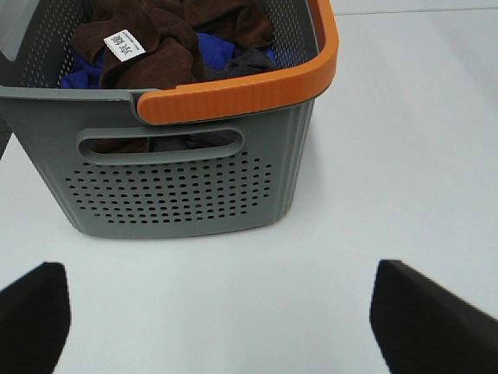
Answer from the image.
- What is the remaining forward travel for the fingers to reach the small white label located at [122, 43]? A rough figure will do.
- Around 33 centimeters forward.
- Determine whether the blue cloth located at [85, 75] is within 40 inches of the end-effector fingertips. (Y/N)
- Y
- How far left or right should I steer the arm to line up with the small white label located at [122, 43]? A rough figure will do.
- I'd say 9 centimeters to the left.
